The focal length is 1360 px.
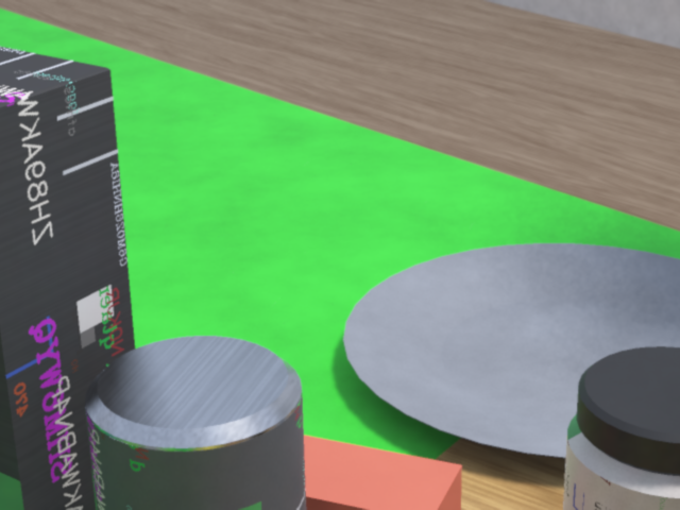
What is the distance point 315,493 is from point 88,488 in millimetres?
79

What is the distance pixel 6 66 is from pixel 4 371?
9.9cm

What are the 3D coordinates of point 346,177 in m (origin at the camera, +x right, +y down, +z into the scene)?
(0.005, -0.052, 0.922)

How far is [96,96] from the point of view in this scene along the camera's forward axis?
434 mm

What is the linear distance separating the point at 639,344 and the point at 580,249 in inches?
3.77

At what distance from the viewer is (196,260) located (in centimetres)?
80.0

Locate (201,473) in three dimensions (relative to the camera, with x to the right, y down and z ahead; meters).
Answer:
(-0.040, 0.062, 0.389)

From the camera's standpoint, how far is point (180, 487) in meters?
0.39

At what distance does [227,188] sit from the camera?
908mm

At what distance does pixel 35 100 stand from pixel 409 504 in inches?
7.38

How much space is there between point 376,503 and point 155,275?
338mm

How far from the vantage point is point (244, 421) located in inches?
15.43

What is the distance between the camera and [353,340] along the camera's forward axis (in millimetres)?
666

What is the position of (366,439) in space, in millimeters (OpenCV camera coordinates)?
(12, 83, 615)

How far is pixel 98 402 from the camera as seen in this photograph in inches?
15.87

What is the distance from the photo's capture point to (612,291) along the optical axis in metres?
0.73

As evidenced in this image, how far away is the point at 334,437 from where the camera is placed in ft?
2.02

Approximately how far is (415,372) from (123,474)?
27.0 cm
